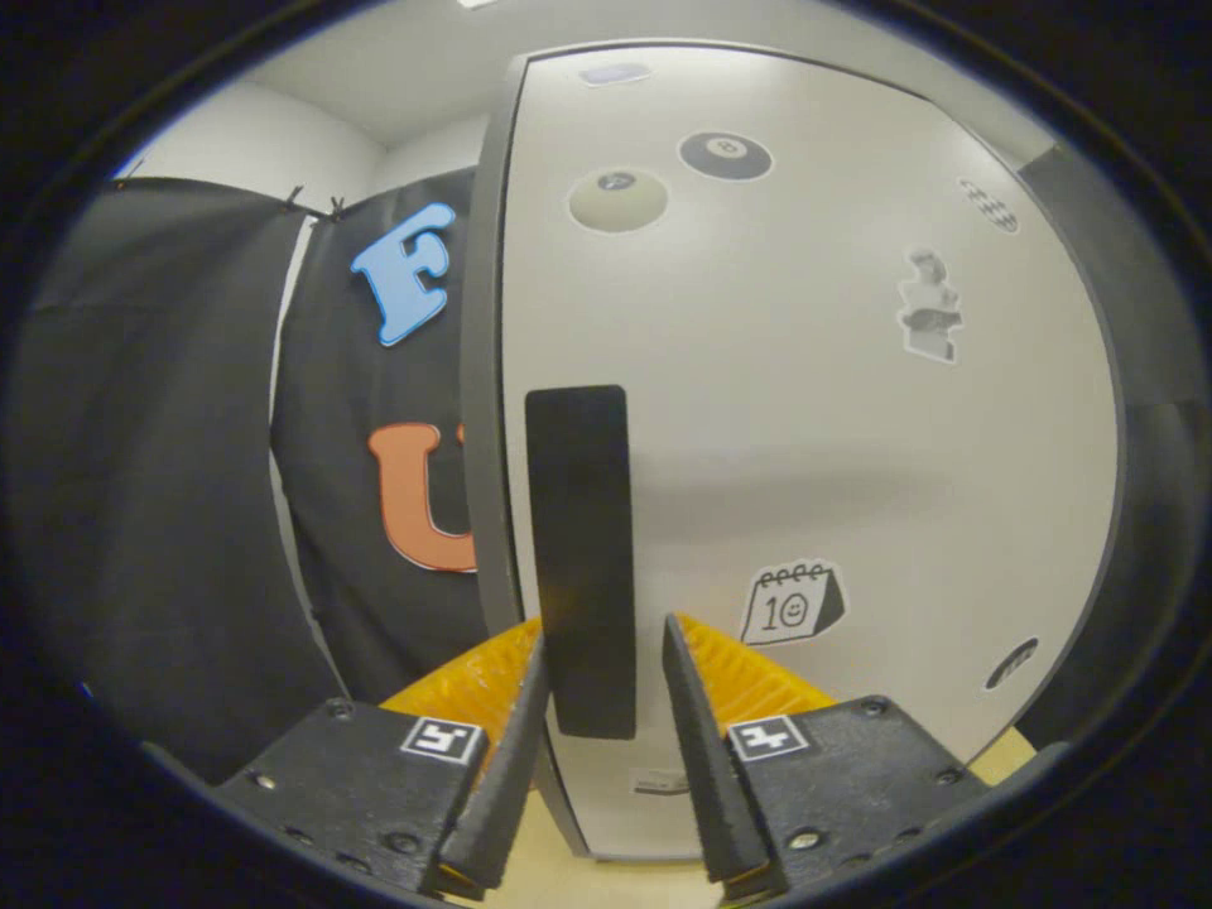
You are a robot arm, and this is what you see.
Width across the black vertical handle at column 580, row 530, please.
29 mm
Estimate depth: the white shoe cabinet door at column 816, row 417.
134 mm
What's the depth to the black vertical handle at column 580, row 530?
118 mm
